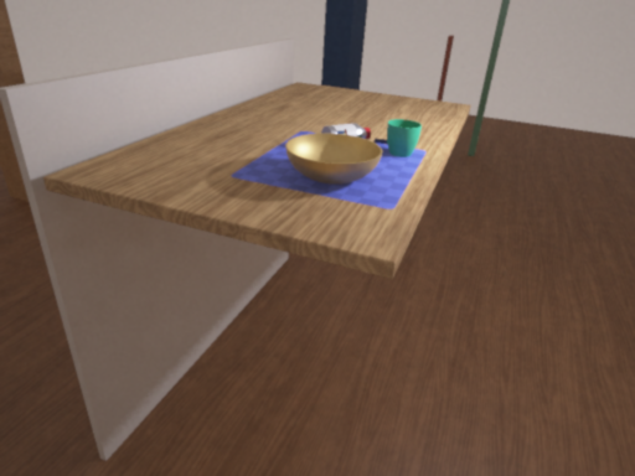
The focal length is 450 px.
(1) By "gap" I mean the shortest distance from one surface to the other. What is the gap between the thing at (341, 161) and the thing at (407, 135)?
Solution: 10.5 centimetres
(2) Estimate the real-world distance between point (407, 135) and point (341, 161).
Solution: 17.2 centimetres
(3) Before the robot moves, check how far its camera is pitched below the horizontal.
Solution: 29°
